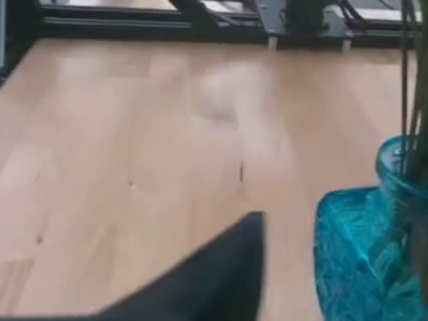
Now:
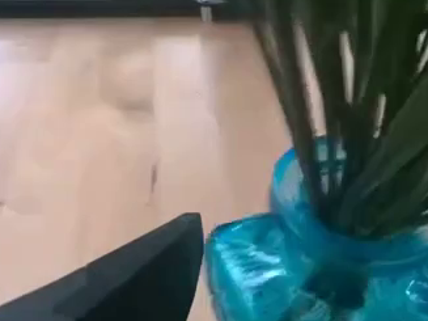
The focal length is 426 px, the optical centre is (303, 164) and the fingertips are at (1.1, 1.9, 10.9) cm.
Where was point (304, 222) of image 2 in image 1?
[398, 182]
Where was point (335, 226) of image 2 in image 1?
[419, 184]
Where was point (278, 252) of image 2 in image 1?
[371, 206]
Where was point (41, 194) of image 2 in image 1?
[158, 179]
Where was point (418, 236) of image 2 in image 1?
out of view
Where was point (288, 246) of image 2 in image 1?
[378, 202]
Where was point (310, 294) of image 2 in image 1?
[398, 231]
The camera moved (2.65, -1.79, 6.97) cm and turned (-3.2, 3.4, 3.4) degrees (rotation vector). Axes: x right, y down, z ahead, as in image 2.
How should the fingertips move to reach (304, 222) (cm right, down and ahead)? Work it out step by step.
In image 1: (398, 182)
Lens distortion: small
Corrected for the turn = (398, 182) rotated by (3.2, -3.4, -3.4) degrees = (372, 153)
Disparity in y = 153 - 222 = -69 px
Pixels from centre = 153 - 164 = -11 px
Depth = (focal length * move down - pixels from centre * move ahead) / disparity = (426 * (-1.79) - (-11) * 6.97) / (-69) = (-762.54 - (-76.67)) / (-69) = -685.87 / (-69) = 9.9 cm
Right of the camera = (x - centre x) * depth / focal length = (304 - 303) * 9.9 / 426 = 0.0 cm
Down from the camera = (y - centre y) * depth / focal length = (222 - 164) * 9.9 / 426 = 1.3 cm
From the fingertips = (right, down, depth) - fingertips = (0.0, 1.3, 9.9) - (1.1, 1.9, 10.9) = (-1.1, -0.6, -1.0) cm
Between the fingers? yes
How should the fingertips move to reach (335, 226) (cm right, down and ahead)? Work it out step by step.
In image 1: (419, 184)
Lens distortion: small
Corrected for the turn = (419, 184) rotated by (3.2, -3.4, -3.4) degrees = (392, 154)
Disparity in y = 154 - 226 = -72 px
Pixels from centre = 154 - 164 = -10 px
Depth = (focal length * move down - pixels from centre * move ahead) / disparity = (426 * (-1.79) - (-10) * 6.97) / (-72) = (-762.54 - (-69.7)) / (-72) = -692.84 / (-72) = 9.6 cm
Right of the camera = (x - centre x) * depth / focal length = (335 - 303) * 9.6 / 426 = 0.7 cm
Down from the camera = (y - centre y) * depth / focal length = (226 - 164) * 9.6 / 426 = 1.4 cm
From the fingertips = (right, down, depth) - fingertips = (0.7, 1.4, 9.6) - (1.1, 1.9, 10.9) = (-0.4, -0.5, -1.3) cm
Between the fingers? yes
